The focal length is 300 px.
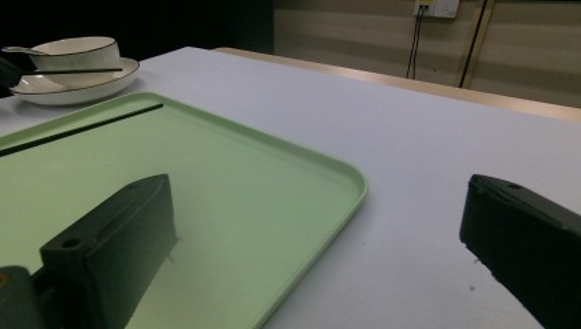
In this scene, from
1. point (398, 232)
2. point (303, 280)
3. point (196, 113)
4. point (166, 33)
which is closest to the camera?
point (303, 280)

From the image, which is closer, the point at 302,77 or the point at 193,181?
the point at 193,181

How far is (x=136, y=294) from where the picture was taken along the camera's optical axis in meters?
0.072

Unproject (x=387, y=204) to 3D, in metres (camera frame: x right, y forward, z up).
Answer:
(0.080, 0.244, -0.033)

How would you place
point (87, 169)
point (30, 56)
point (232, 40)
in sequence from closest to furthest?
point (87, 169), point (30, 56), point (232, 40)

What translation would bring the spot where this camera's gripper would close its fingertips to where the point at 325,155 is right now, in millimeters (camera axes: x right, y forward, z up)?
(24, 166, 15)

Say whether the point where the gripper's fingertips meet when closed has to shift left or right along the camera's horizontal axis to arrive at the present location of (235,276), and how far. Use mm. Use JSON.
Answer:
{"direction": "left", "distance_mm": 44}

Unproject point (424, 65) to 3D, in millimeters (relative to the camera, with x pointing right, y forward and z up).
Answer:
(680, 1503, 502)

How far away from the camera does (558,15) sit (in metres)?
1.154

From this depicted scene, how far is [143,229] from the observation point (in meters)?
0.074

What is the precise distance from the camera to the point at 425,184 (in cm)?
26.4

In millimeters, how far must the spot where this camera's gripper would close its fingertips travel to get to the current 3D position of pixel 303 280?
104

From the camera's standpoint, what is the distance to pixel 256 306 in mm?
175

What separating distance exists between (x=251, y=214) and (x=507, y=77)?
1.558 meters

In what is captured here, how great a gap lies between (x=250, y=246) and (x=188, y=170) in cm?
11.4

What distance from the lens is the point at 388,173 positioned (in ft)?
0.914

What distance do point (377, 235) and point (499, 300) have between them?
80 mm

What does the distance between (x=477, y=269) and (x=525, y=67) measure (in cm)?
149.4

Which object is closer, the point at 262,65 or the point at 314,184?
the point at 314,184

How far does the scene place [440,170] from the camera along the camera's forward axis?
0.279 metres

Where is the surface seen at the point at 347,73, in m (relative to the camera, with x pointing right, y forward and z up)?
(0.130, 0.676, 0.206)

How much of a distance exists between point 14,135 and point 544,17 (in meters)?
1.664

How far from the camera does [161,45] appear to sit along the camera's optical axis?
999 mm

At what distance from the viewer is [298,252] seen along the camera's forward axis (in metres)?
0.204

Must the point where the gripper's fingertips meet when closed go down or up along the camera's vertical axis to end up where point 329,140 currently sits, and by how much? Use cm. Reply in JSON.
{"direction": "up", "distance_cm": 3.3}

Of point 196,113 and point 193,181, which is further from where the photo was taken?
point 196,113

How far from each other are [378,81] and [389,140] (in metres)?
0.338
